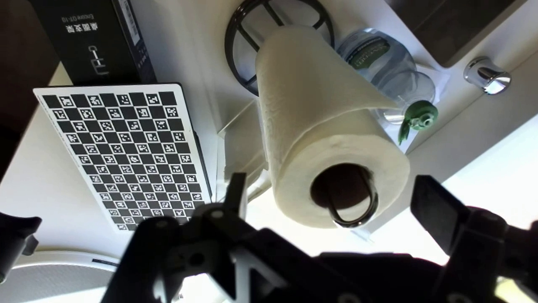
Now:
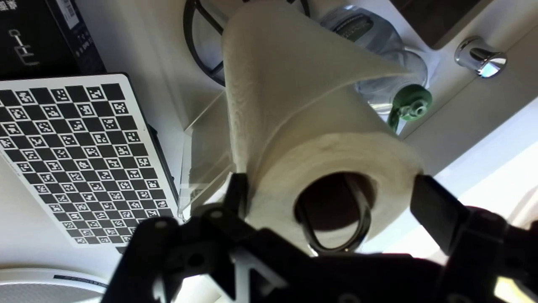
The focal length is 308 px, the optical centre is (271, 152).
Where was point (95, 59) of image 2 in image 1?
[149, 70]
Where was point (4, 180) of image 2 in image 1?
[61, 171]
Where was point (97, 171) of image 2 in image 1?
[145, 165]
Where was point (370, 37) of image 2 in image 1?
[387, 58]
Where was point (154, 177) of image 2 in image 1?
[193, 172]
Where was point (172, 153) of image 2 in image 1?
[208, 153]
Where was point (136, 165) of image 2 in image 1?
[179, 161]
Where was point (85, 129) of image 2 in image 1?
[140, 129]
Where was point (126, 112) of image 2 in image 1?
[176, 116]
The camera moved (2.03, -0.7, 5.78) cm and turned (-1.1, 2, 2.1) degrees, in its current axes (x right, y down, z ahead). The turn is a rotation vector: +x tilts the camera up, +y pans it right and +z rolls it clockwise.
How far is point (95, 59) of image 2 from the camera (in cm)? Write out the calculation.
In image 1: (149, 70)
Lens distortion: small
With the camera's turn undone = (149, 70) rotated by (1.1, -2, -2.1) degrees = (133, 67)
Parallax in x = 133 − 95 = 38 px
Pixels from centre = 133 − 271 = -138 px
Depth = (focal length × move right − pixels from centre × move ahead) / parallax = (308 × 2.03 − (-138) × 5.78) / 38 = (625.24 − (-797.64)) / 38 = 1422.88 / 38 = 37.4 cm
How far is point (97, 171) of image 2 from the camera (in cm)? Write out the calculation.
In image 1: (145, 165)
Lens distortion: small
With the camera's turn undone = (145, 165) rotated by (1.1, -2, -2.1) degrees = (133, 164)
Parallax in x = 133 − 97 = 36 px
Pixels from centre = 133 − 271 = -138 px
Depth = (focal length × move right − pixels from centre × move ahead) / parallax = (308 × 2.03 − (-138) × 5.78) / 36 = (625.24 − (-797.64)) / 36 = 1422.88 / 36 = 39.5 cm
